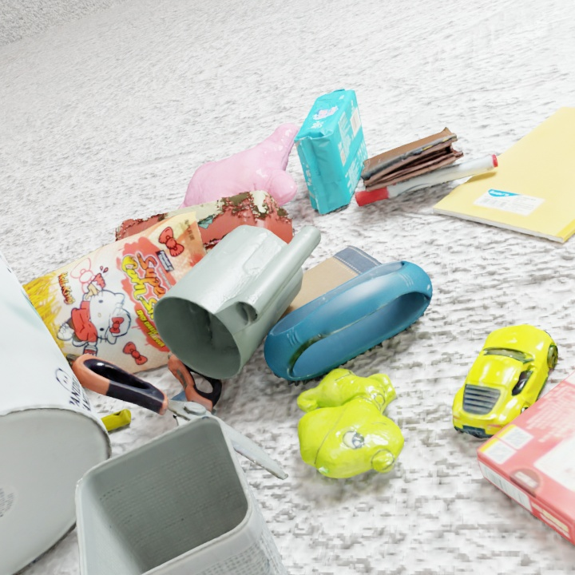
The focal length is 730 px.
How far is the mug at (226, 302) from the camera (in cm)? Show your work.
Edge pixels: (311, 225), (198, 372)
Real size ≈ 14.6 cm
Apparent size = sqrt((311 - 198)^2 + (372 - 225)^2) = 185 px
Depth = focal length * real size / apparent size = 730 * 14.6 / 185 = 57.6 cm
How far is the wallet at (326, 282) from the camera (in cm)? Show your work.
Edge pixels: (286, 313), (380, 262)
Real size ≈ 9.3 cm
Apparent size = sqrt((380 - 286)^2 + (313 - 262)^2) = 107 px
Depth = focal length * real size / apparent size = 730 * 9.3 / 107 = 63.4 cm
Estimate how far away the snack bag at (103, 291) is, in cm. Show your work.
Edge pixels: (42, 319), (205, 249)
Real size ≈ 16.3 cm
Apparent size = sqrt((205 - 42)^2 + (319 - 249)^2) = 177 px
Depth = focal length * real size / apparent size = 730 * 16.3 / 177 = 67.2 cm
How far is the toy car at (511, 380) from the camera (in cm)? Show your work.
Edge pixels: (535, 327), (474, 436)
Real size ≈ 8.4 cm
Apparent size = sqrt((535 - 474)^2 + (436 - 327)^2) = 125 px
Depth = focal length * real size / apparent size = 730 * 8.4 / 125 = 49.1 cm
